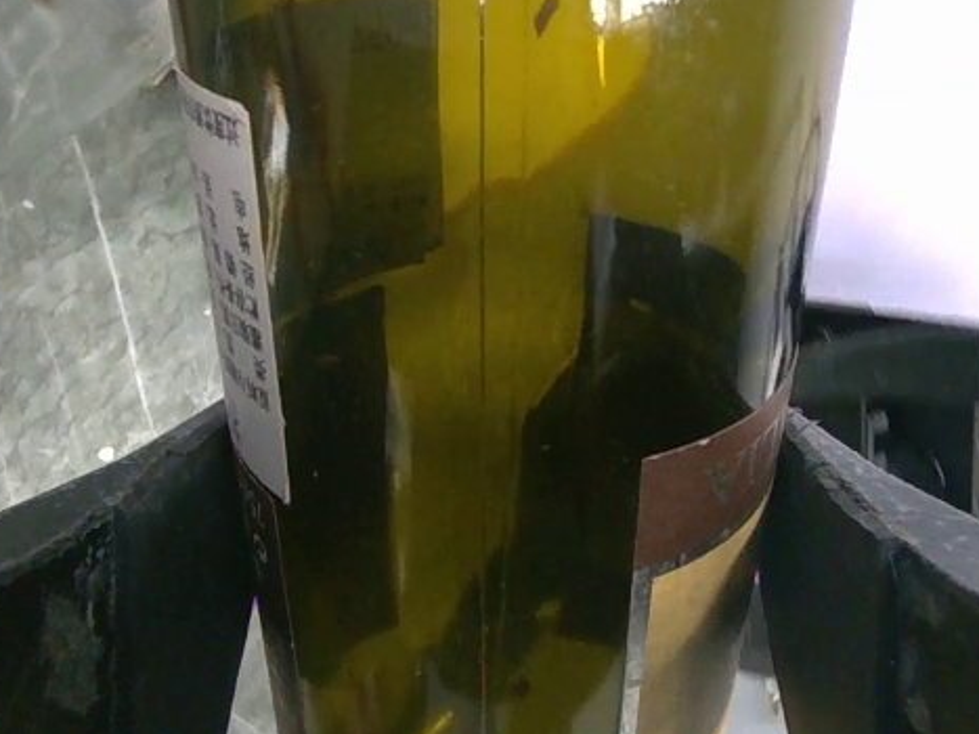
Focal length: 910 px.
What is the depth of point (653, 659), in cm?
10.1
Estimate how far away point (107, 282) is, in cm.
47.3
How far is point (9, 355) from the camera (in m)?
0.43
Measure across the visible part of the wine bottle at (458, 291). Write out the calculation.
Real span ≈ 6.1 cm
Edge pixels: (214, 291), (799, 291)
Span in pixels = 799 - 214 = 585 px
